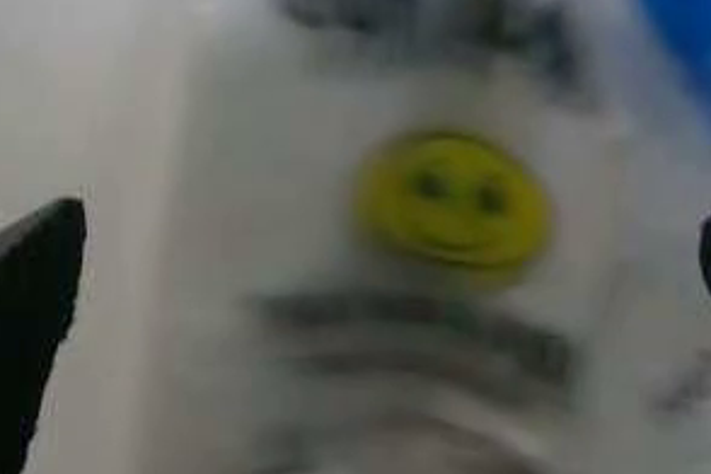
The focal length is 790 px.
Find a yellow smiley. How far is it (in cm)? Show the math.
Pixel: (451, 199)
Opposite edges: (358, 180), (550, 218)
Span in pixels = sqrt((550 - 358)^2 + (218 - 180)^2) = 196 px
True span ≈ 11.6 cm
Distance from the camera = focal length * true span / span in pixels = 790 * 11.6 / 196 = 46.8 cm
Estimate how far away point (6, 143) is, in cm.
41.9
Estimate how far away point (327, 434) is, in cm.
47.9
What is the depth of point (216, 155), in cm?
39.4
